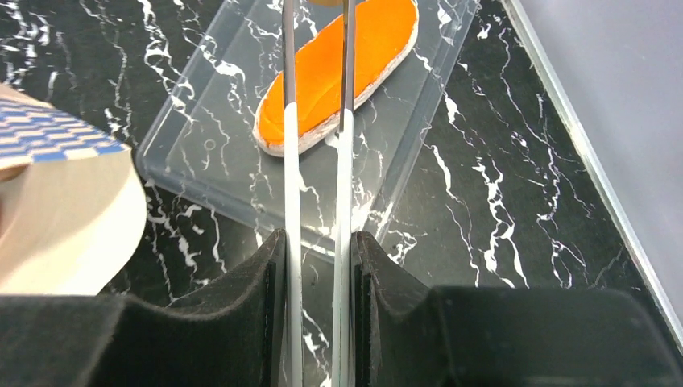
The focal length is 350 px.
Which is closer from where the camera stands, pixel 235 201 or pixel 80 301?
pixel 80 301

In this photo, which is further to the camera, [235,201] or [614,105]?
[614,105]

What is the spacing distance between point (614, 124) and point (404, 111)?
229mm

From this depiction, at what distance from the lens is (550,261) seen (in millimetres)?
350

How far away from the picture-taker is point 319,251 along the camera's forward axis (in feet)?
1.110

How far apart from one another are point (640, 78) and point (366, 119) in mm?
270

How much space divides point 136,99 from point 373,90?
9.50 inches

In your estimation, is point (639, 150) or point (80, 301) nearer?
point (80, 301)

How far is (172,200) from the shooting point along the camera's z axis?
34.0 cm

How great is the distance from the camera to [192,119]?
1.163 feet

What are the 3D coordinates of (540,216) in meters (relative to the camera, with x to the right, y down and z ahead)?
(0.205, 0.020, 0.358)

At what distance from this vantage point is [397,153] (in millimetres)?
360

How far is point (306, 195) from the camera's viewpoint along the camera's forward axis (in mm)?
348

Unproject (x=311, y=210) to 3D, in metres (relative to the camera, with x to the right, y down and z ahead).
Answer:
(-0.030, 0.014, 0.345)

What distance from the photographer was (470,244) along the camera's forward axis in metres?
0.349

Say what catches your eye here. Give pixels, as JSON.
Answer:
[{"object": "long orange-topped loaf", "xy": [338, 68]}, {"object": "clear plastic tray", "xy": [201, 154]}]

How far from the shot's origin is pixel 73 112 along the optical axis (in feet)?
1.144

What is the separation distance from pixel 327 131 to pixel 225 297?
0.871 ft
